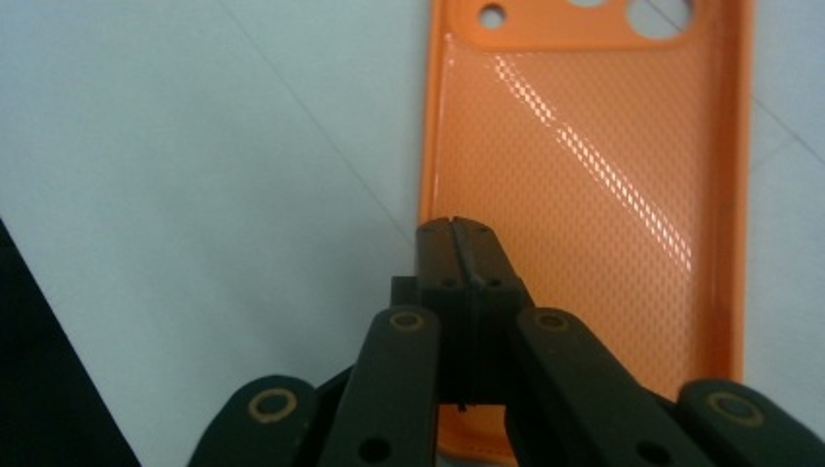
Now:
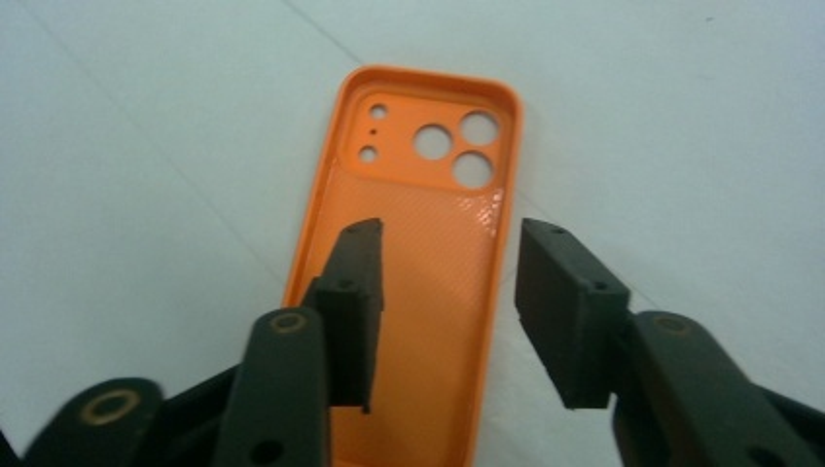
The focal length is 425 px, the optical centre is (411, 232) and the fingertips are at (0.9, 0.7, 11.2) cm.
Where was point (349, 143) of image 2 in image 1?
[462, 4]
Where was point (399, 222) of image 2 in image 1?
[559, 107]
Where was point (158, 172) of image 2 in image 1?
[219, 29]
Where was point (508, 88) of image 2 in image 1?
out of view
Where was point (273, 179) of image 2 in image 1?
[365, 46]
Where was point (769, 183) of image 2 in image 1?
out of view
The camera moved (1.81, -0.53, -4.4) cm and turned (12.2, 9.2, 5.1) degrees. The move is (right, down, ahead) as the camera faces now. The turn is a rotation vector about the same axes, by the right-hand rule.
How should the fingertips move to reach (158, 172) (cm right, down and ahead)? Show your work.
Same point in image 1: (219, 29)
Lens distortion: small
With the camera's turn undone = (219, 29) rotated by (-12.2, -9.2, -5.1) degrees = (134, 139)
Shift in y = 139 − 172 = -33 px
Pixels from centre = 139 − 232 = -93 px
Depth = (focal length × move down − pixels from centre × move ahead) ÷ shift = (425 × (-0.53) − (-93) × (-4.4)) ÷ (-33) = (-225.25 − 409.2) ÷ (-33) = -634.45 ÷ (-33) = 19.2 cm
Right of the camera ≈ -11.6 cm
Down from the camera ≈ -2.8 cm
Offset = (right, down, depth) − fingertips = (-11.6, -2.8, 19.2) − (0.9, 0.7, 11.2) = (-12.5, -3.5, 8.0) cm
Is that point where the fingertips would close? no
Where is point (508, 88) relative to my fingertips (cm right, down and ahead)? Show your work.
Same point in image 1: out of view, so can't triangulate
Estimated depth ≈ 17.7 cm
Right of the camera = (x − centre x) × depth ÷ focal length = (508 − 411) × 17.7 ÷ 425 = 4.0 cm
Down from the camera = (y − centre y) × depth ÷ focal length = (88 − 232) × 17.7 ÷ 425 = -6.0 cm
Offset = (right, down, depth) − fingertips = (4.0, -6.0, 17.7) − (0.9, 0.7, 11.2) = (3.1, -6.7, 6.5) cm
Is that point where the fingertips would close? no
